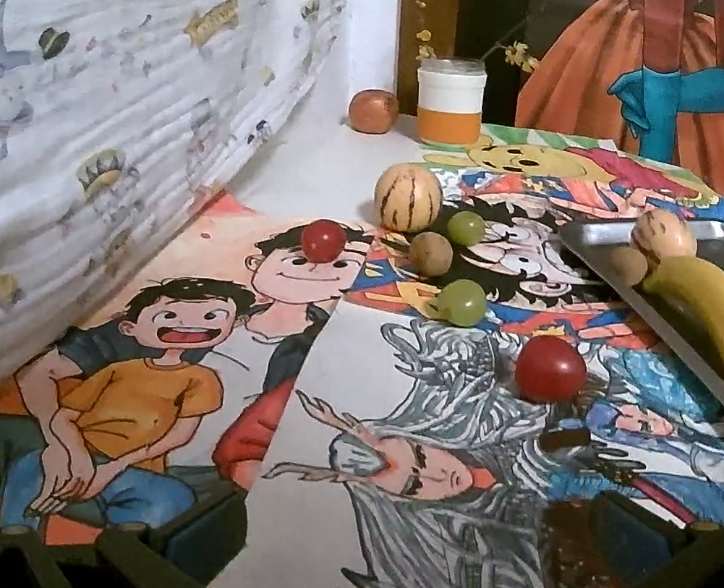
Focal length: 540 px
distance from camera to the spot at <580, 477> = 7.4 in
depth to the cartoon cloth at <138, 383> = 9.4 in
the spot at <641, 330> z-depth = 11.6 in
